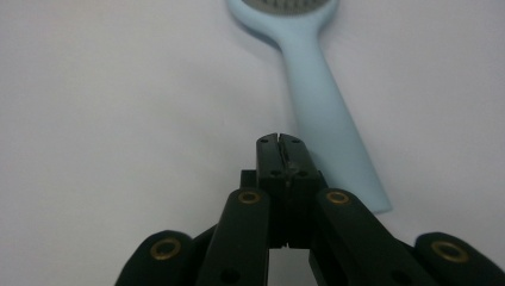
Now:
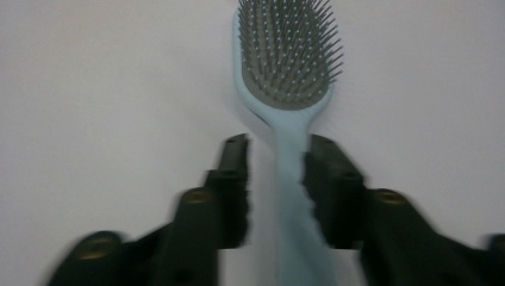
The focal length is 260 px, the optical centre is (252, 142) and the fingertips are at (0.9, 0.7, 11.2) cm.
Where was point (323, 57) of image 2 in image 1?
out of view
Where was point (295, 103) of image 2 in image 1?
[300, 7]
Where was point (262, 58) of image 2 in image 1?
out of view
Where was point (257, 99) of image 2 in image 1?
[254, 9]
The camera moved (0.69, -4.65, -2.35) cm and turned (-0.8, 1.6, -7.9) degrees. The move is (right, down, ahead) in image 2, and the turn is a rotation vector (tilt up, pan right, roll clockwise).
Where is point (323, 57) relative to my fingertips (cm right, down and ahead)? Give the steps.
Match in image 1: out of view, so can't triangulate
Depth by eye ≈ 17.4 cm
Right of the camera = (x - centre x) · depth / focal length = (323 - 252) · 17.4 / 260 = 4.8 cm
Down from the camera = (y - centre y) · depth / focal length = (57 - 142) · 17.4 / 260 = -5.7 cm
From the fingertips = (right, down, depth) - fingertips = (4.8, -5.7, 17.4) - (0.9, 0.7, 11.2) = (3.9, -6.4, 6.2) cm
Between the fingers? no
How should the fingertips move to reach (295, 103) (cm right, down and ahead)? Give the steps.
Match in image 1: (300, 7)
Lens distortion: small
Corrected for the turn = (300, 7) rotated by (0.8, -1.6, 7.9) degrees = (311, 11)
Parallax in y = 11 - 103 = -92 px
Pixels from centre = 11 - 142 = -131 px
Depth = (focal length · move down - pixels from centre · move ahead) / parallax = (260 · (-4.65) - (-131) · (-2.35)) / (-92) = (-1209 - 307.85) / (-92) = -1516.85 / (-92) = 16.5 cm
Right of the camera = (x - centre x) · depth / focal length = (295 - 252) · 16.5 / 260 = 2.7 cm
Down from the camera = (y - centre y) · depth / focal length = (103 - 142) · 16.5 / 260 = -2.5 cm
From the fingertips = (right, down, depth) - fingertips = (2.7, -2.5, 16.5) - (0.9, 0.7, 11.2) = (1.8, -3.2, 5.3) cm
Between the fingers? no
